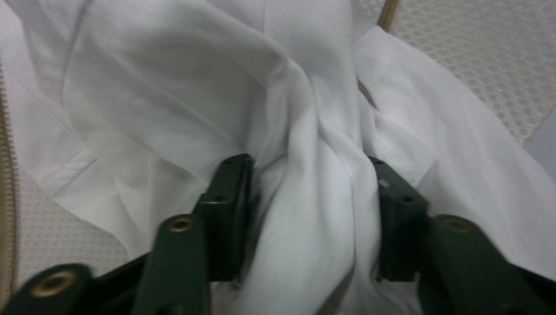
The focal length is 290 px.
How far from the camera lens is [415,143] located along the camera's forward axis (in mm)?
109

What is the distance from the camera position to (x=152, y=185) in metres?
0.113

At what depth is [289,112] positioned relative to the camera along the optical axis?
0.092 m

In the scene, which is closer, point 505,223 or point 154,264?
point 154,264

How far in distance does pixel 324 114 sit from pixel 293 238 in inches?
1.78

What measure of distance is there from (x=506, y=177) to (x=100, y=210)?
0.557 ft

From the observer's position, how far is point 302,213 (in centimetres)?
7.6

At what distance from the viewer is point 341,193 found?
81mm

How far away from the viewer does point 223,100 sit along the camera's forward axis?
9.8 cm

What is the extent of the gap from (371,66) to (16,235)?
192mm

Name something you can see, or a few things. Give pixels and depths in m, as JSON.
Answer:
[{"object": "shirt", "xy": [197, 84], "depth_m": 0.096}]

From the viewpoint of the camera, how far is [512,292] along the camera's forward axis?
0.163ft

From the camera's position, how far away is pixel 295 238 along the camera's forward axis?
7.4 cm

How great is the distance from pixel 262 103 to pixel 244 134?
0.50 inches

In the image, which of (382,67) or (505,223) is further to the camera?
(382,67)

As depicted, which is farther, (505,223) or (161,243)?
(505,223)

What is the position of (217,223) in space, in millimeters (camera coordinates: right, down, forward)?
(-15, 17, 71)

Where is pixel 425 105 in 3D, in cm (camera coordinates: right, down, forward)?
(6.3, -2.2, 12.1)
